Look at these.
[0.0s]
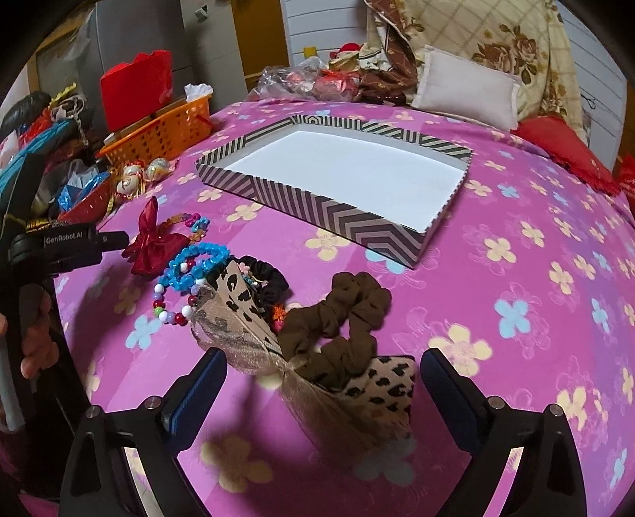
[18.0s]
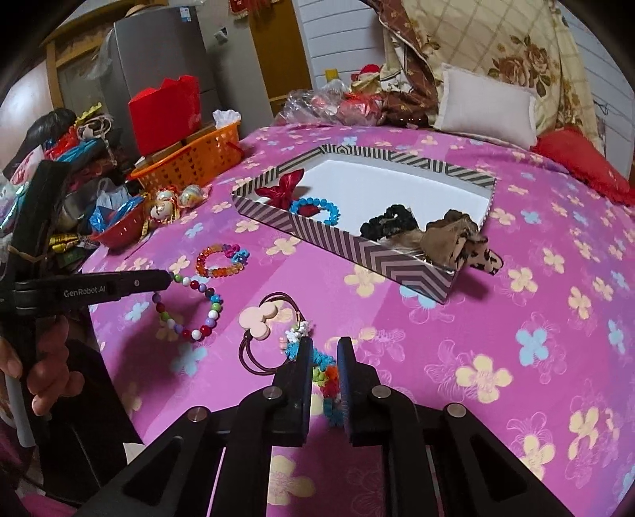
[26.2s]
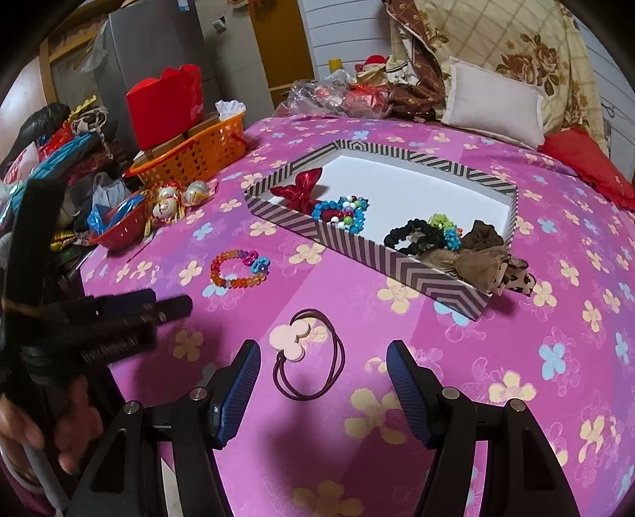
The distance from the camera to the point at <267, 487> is 12.4 centimeters.
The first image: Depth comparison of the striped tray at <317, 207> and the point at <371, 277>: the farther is the striped tray at <317, 207>.
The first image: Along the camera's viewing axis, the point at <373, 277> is 16.5 centimeters out.
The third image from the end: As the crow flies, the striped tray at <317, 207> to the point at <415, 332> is 12.5 centimeters.
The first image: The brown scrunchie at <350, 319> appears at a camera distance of 14.9 centimeters.
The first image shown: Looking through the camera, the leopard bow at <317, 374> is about 11.1 centimeters away.
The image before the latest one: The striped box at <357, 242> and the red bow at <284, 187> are 19.0 centimeters apart.
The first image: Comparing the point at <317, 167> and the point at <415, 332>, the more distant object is the point at <317, 167>.
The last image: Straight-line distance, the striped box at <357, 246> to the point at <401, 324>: 8.2 centimeters.
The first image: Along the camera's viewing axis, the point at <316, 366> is 11.2 centimeters out.
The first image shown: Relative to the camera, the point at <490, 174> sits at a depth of 28.2 centimeters.
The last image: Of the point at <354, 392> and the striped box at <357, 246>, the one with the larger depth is the striped box at <357, 246>.
